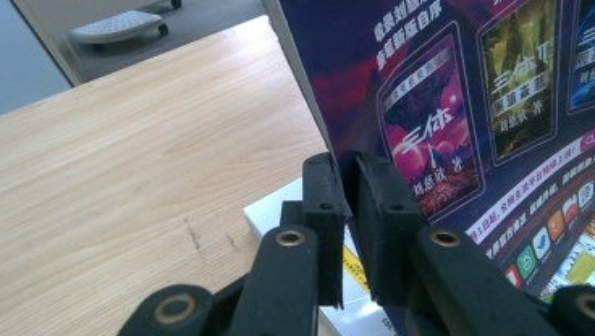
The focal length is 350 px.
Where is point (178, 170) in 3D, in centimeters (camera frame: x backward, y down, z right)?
(-29.1, 0.2, -9.7)

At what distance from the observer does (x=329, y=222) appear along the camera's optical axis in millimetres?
76

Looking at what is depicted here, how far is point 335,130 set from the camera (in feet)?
0.299

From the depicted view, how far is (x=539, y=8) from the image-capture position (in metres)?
0.114

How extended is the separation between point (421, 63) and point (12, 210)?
1.071 feet

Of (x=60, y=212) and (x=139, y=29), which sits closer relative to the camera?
(x=60, y=212)

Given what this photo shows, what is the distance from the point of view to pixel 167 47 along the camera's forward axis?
5.218 ft

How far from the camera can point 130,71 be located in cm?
41.4

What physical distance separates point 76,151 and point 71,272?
0.435 feet

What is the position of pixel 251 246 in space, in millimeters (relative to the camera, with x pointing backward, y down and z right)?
(-233, 52, -30)

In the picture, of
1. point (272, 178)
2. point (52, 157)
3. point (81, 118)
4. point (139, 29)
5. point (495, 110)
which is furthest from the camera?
point (139, 29)

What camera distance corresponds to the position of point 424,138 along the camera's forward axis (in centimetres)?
11.1

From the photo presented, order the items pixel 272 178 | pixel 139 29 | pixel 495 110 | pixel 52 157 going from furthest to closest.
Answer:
pixel 139 29 → pixel 52 157 → pixel 272 178 → pixel 495 110

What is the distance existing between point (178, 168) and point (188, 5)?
190.6 cm

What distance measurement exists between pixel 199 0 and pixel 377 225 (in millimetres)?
2158

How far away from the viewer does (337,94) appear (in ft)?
0.290

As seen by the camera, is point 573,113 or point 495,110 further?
point 573,113

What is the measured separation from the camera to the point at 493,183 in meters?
0.140

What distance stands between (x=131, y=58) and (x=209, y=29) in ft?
1.223

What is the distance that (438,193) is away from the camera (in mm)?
124

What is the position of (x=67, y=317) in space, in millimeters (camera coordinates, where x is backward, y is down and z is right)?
(-217, 91, -139)

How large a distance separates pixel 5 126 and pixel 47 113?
0.134 ft

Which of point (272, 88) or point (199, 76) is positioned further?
point (199, 76)
